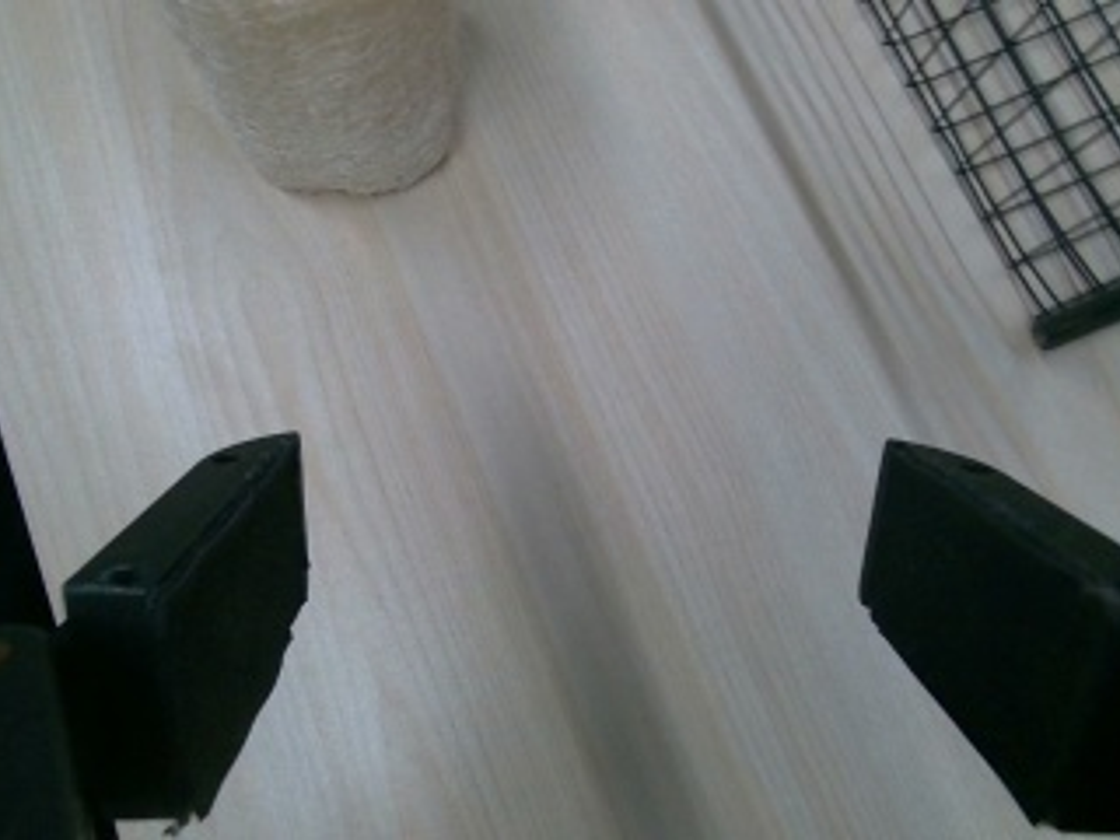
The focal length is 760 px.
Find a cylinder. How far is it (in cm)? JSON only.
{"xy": [330, 89], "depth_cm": 15.3}
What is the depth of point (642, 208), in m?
0.190
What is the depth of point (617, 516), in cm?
17.8
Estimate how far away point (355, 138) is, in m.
0.170
